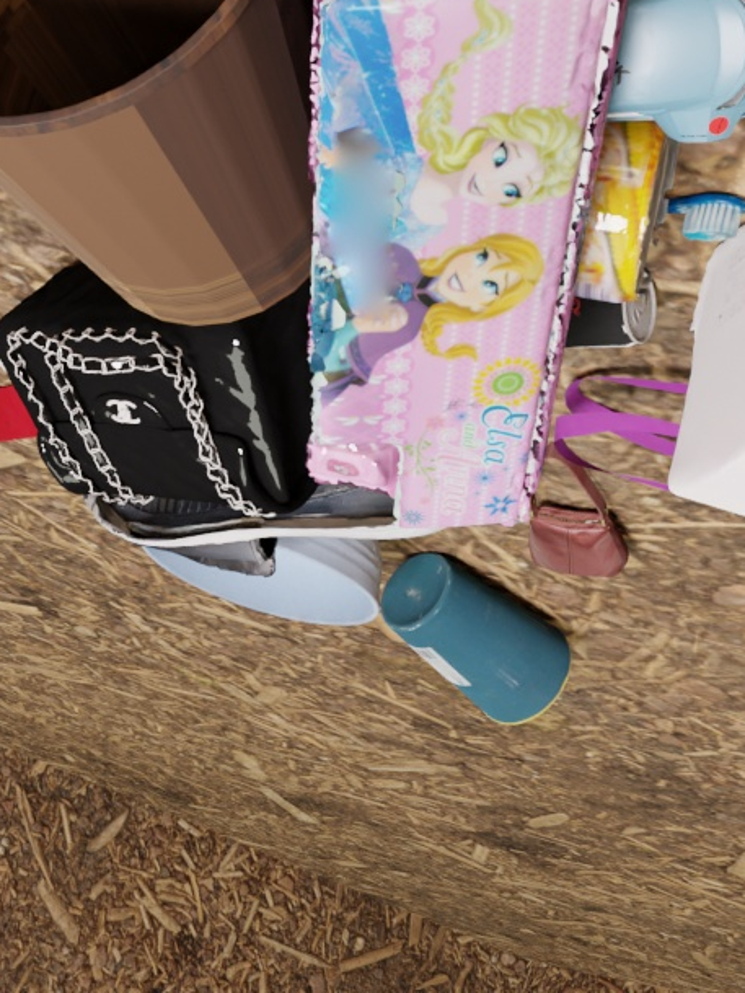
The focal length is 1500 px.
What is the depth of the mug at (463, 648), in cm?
100.1
